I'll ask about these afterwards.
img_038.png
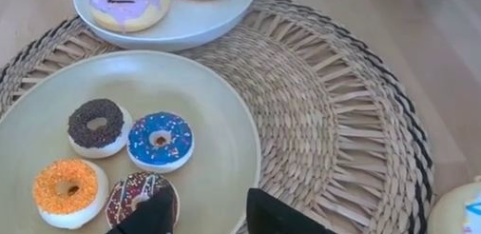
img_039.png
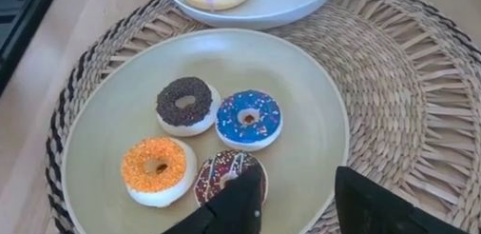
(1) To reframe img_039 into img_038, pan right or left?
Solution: Right
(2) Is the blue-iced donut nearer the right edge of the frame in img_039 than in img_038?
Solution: Yes
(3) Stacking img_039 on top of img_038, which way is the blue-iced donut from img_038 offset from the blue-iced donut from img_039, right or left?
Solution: Left
